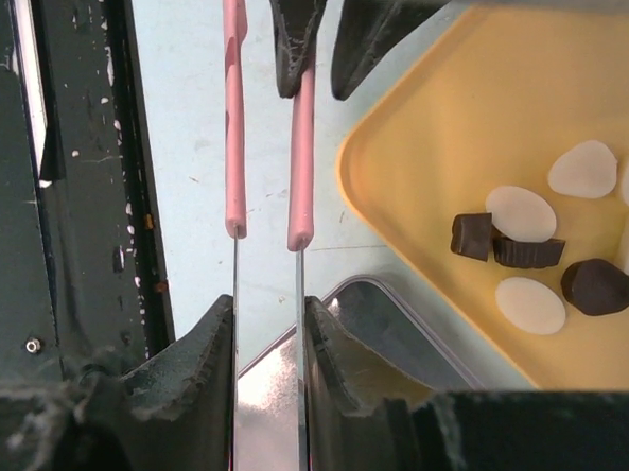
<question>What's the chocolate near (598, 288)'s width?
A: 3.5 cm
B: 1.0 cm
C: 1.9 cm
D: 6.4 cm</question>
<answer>A</answer>
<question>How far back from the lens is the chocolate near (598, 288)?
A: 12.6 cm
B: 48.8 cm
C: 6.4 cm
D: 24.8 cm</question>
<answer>D</answer>
